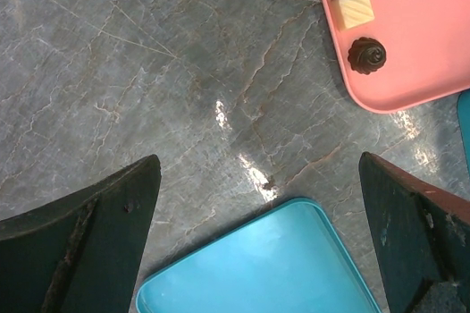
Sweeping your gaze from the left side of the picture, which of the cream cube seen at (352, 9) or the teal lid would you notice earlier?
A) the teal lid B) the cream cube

A) the teal lid

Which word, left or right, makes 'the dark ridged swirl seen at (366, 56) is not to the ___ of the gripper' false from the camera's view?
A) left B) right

B) right

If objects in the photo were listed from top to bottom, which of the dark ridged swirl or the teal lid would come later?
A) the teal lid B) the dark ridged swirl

A) the teal lid

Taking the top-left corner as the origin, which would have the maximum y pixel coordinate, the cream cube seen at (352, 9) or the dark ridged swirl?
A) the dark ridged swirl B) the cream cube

A) the dark ridged swirl

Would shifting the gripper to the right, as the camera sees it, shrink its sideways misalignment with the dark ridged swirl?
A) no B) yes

B) yes

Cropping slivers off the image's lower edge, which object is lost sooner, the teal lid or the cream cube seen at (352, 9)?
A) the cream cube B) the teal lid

B) the teal lid

